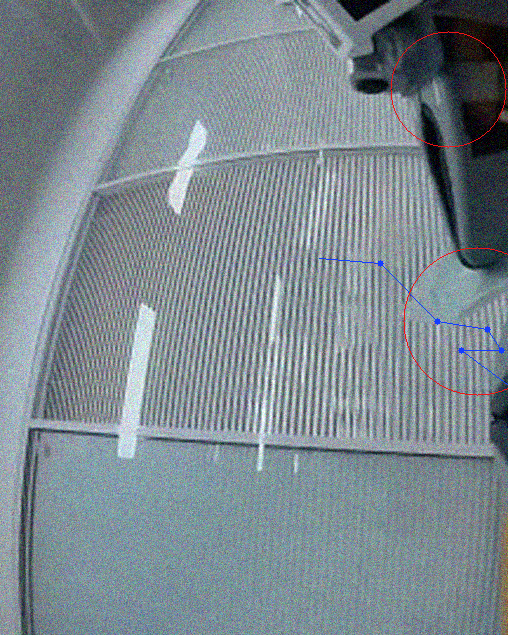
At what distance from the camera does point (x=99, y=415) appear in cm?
It's 122.9 centimetres away.
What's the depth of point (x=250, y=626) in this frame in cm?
About 77.1 centimetres from the camera.
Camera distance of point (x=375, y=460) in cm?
Point (x=375, y=460) sits about 86.3 centimetres away.
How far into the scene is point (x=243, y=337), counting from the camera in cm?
Approximately 115.2 centimetres.
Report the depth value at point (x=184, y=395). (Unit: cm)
The camera is 113.6 centimetres from point (x=184, y=395).
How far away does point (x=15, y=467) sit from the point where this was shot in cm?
Somewhere near 129.9 centimetres.
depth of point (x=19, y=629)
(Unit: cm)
Roughly 98.8 centimetres from the viewpoint.
